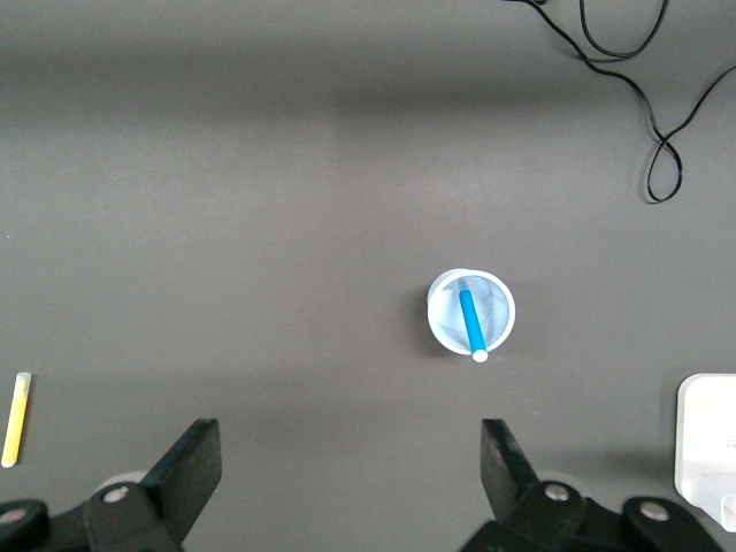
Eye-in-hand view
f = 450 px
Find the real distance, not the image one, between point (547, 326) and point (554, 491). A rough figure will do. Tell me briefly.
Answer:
Straight-line distance, point (547, 326) to point (554, 491): 49cm.
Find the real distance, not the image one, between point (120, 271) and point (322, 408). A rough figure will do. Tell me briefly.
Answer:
Straight-line distance, point (120, 271) to point (322, 408): 32cm.
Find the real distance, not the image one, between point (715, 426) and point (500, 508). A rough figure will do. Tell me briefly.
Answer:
Straight-line distance, point (715, 426) to point (500, 508): 60cm.
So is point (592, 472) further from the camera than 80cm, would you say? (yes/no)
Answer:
no
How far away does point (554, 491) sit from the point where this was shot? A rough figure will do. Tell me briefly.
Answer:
The depth of point (554, 491) is 10cm.
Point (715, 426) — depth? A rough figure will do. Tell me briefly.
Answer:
Point (715, 426) has a depth from the camera of 55cm.
